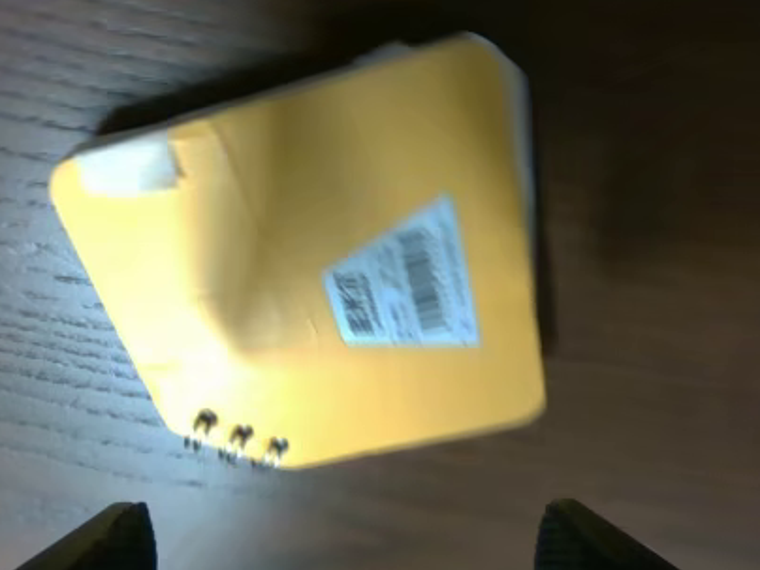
Work out how far the small yellow packet is from the camera's viewpoint. Approximately 10.7 centimetres
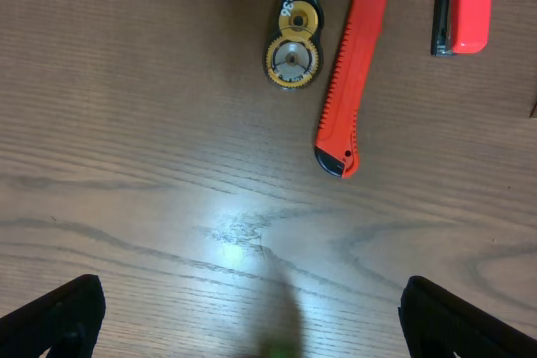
Work out how far the orange utility knife at (348, 85) is from the camera's viewpoint. Approximately 24.8 centimetres
